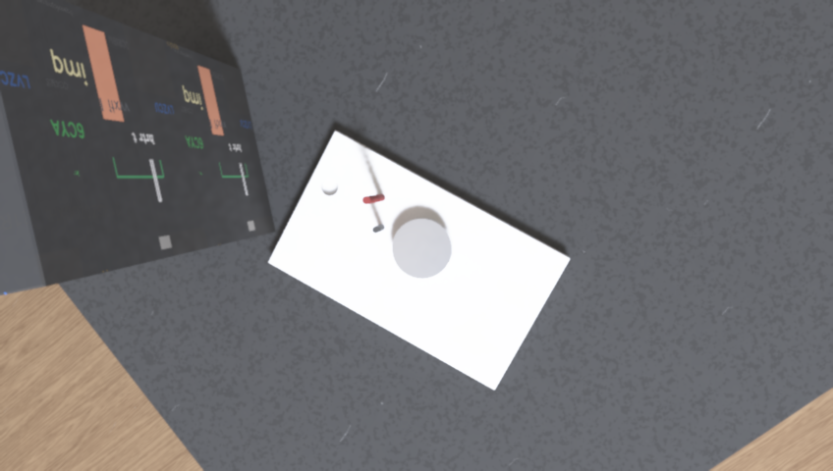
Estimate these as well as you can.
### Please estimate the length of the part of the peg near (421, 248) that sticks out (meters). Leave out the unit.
0.012

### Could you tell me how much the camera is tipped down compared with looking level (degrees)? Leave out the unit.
81

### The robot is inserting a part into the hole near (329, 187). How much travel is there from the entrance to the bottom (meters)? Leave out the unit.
0.005

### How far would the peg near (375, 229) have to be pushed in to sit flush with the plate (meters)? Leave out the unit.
0.021

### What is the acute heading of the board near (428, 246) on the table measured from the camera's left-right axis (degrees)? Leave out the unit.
28

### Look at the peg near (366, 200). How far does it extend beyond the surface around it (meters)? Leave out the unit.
0.052

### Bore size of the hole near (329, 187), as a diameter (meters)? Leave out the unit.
0.012

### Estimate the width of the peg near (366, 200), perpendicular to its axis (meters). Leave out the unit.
0.005

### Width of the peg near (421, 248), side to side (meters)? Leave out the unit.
0.040

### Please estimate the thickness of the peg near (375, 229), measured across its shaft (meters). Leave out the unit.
0.005

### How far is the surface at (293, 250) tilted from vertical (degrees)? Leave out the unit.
90

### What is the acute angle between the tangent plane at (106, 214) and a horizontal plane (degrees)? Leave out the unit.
90

